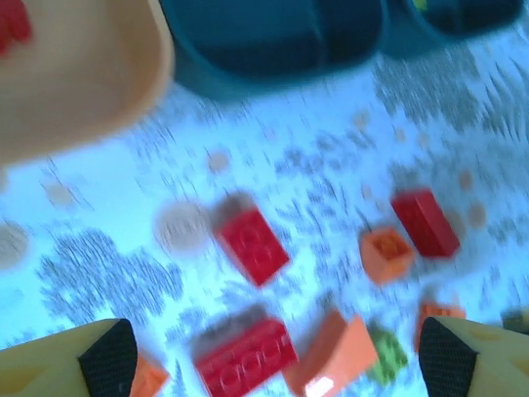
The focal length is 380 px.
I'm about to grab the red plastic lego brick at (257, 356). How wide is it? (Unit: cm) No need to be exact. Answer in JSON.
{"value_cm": 3}
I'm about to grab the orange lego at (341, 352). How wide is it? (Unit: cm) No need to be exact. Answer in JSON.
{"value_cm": 4}
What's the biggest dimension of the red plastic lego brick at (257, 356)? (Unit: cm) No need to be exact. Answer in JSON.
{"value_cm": 6}
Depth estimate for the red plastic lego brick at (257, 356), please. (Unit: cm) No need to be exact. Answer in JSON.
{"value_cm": 25}
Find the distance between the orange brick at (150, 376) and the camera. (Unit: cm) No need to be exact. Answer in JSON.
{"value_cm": 23}
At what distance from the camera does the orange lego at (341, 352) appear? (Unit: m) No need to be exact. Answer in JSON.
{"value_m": 0.27}
